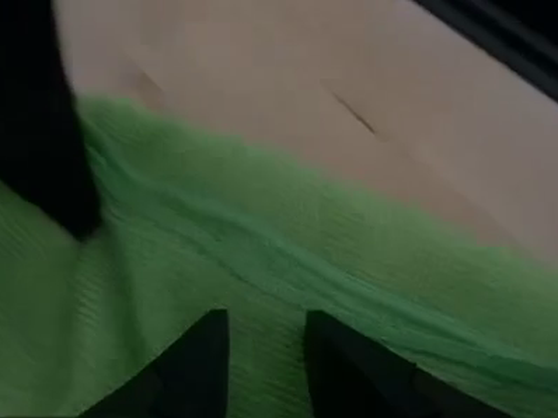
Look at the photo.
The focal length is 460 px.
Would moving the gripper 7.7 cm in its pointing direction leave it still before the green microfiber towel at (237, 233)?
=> No
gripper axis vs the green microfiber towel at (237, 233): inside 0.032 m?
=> Yes
